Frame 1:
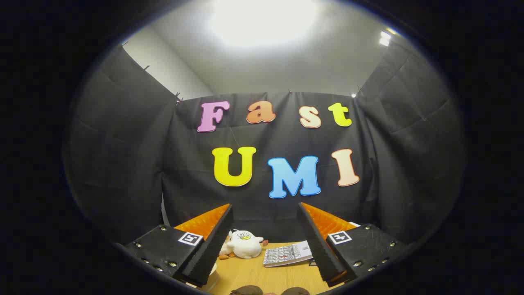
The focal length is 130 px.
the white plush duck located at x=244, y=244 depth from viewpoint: 47.6cm
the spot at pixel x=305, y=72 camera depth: 187.1cm
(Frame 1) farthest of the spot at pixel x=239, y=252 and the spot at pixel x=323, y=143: The spot at pixel x=323, y=143
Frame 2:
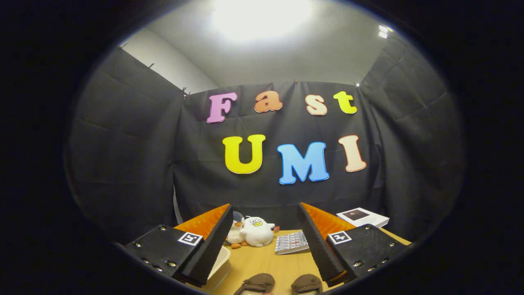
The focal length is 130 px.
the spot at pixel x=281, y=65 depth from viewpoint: 188.4cm
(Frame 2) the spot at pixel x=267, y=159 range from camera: 94.5cm
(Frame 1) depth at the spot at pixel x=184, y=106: 107.6cm
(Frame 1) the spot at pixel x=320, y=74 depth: 187.6cm
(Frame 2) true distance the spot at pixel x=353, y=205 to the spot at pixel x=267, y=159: 76.0cm
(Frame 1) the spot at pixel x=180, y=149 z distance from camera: 96.2cm
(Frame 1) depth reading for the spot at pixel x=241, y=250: 44.6cm
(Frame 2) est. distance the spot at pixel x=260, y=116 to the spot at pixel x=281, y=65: 171.0cm
